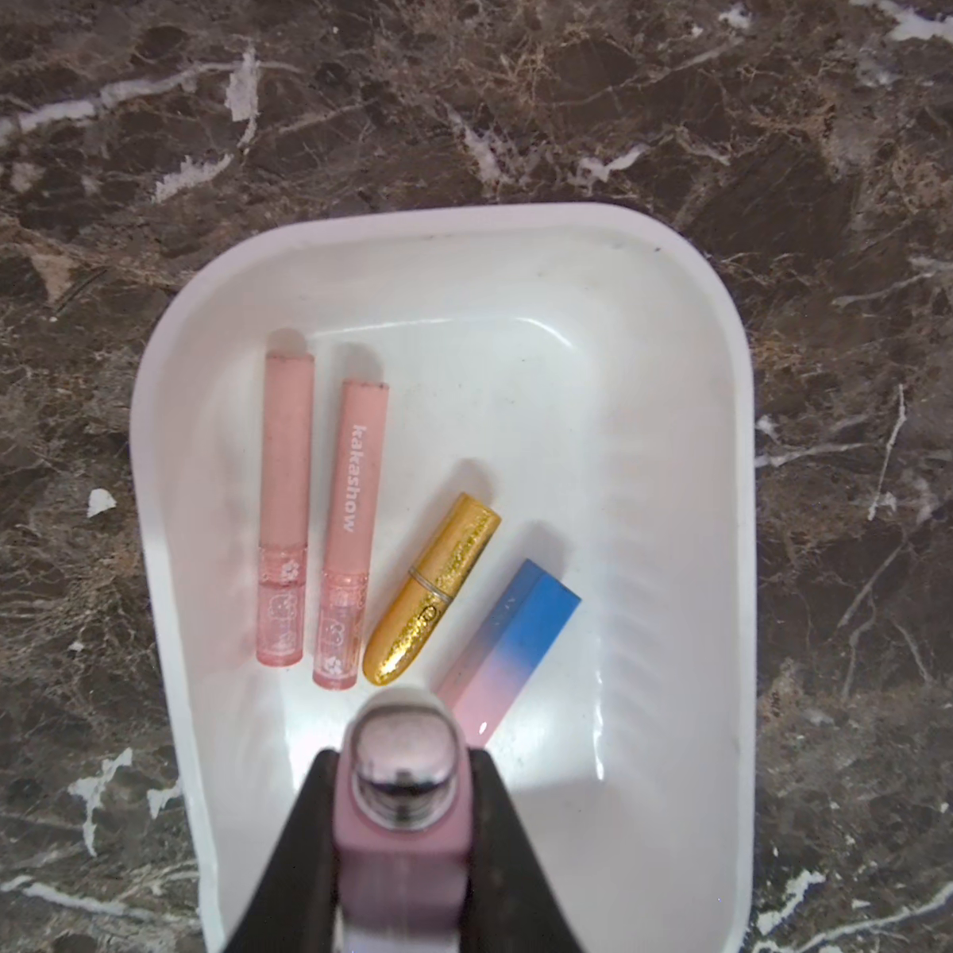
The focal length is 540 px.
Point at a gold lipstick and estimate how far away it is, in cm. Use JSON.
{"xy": [437, 573], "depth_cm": 19.1}
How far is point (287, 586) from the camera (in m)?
0.187
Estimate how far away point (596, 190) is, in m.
0.201
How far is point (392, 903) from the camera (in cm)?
7.5
